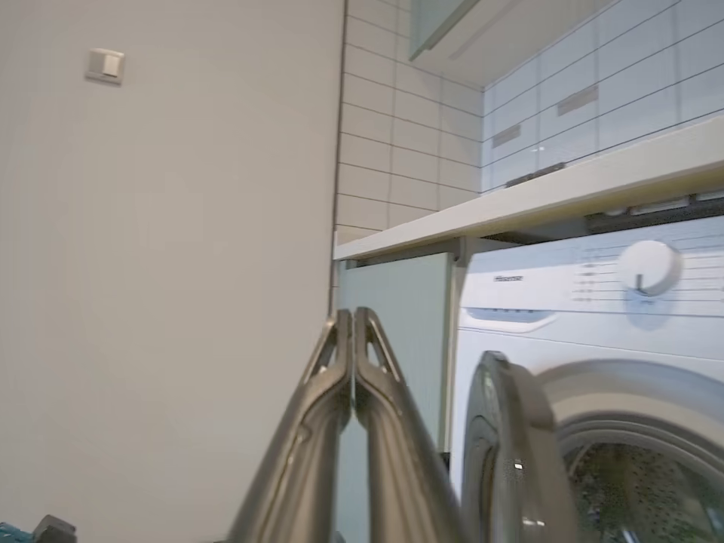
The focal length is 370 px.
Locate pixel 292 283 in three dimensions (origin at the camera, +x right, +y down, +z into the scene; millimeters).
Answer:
(-225, 42, 1188)

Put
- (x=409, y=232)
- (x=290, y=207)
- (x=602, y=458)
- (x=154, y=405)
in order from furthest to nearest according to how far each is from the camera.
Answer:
(x=290, y=207)
(x=154, y=405)
(x=409, y=232)
(x=602, y=458)

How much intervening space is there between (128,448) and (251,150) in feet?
3.114

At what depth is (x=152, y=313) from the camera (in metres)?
1.037

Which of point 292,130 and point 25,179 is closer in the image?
point 25,179

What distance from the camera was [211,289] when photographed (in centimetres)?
110.6

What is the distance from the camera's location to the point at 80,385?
951 mm

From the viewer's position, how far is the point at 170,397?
3.415ft

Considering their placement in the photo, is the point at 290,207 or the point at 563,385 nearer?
the point at 563,385

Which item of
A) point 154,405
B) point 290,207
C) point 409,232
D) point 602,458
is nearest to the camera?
point 602,458

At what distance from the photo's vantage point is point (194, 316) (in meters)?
1.083

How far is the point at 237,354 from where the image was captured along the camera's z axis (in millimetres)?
1123

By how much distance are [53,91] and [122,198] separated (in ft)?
1.127

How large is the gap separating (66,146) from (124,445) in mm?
843

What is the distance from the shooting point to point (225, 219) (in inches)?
44.61

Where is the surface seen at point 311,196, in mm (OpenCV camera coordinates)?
(-172, -254, 1243)

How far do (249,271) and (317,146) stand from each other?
491mm

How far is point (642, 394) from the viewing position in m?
0.370

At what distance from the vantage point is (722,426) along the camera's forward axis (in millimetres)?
305

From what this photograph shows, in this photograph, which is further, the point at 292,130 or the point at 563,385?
the point at 292,130

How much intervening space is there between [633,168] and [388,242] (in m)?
0.600

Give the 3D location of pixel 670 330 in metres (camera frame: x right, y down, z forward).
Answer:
(0.304, 0.059, 0.356)

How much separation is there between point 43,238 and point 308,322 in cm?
76.3
